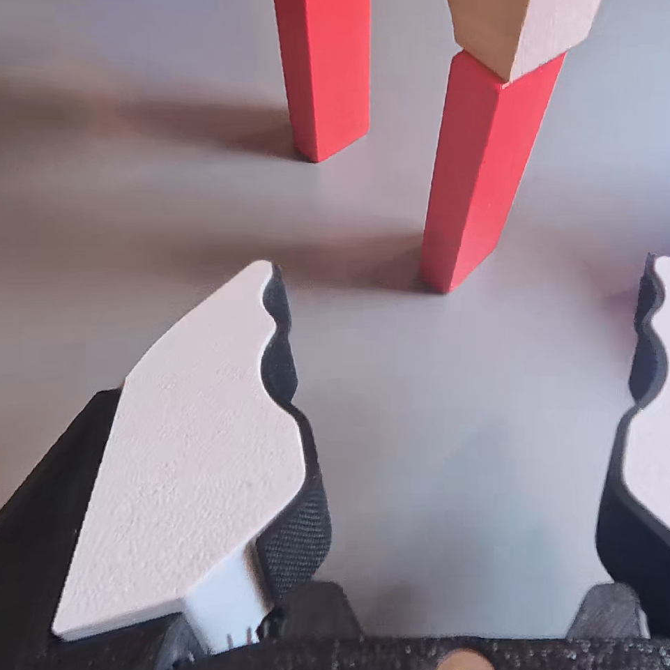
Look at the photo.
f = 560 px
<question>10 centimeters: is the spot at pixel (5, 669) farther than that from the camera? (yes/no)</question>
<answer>No</answer>
